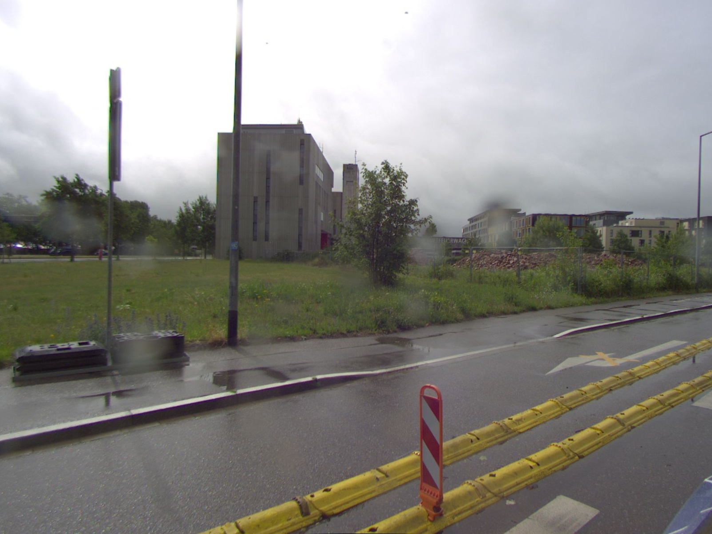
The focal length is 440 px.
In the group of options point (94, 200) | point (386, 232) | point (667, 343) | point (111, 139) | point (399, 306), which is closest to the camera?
point (111, 139)

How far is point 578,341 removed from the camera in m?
8.35

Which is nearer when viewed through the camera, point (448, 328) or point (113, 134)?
point (113, 134)

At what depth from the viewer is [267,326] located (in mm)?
7901

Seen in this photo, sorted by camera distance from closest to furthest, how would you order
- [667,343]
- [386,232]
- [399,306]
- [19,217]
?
[667,343], [399,306], [386,232], [19,217]

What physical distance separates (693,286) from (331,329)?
81.0ft

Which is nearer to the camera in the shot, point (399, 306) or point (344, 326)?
point (344, 326)

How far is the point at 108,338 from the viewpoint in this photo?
563 cm

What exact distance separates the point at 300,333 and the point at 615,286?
15.1 metres

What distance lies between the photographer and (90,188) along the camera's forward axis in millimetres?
56400

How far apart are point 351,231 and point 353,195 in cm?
184

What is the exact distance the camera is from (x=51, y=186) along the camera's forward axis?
54471 mm

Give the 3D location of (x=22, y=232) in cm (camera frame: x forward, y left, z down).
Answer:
(8065, 5995, -598)

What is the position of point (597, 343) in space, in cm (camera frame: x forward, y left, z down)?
(826, -456, 139)

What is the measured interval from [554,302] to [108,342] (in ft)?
40.5

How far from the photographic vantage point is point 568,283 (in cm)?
1665

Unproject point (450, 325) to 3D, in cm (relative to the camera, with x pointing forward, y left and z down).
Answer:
(1008, -216, 127)

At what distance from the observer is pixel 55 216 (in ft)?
175

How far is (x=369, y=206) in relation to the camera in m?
19.8

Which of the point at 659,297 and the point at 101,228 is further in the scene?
the point at 101,228

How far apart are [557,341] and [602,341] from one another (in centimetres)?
89

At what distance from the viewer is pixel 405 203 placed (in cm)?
1852

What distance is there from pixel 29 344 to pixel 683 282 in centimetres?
2755
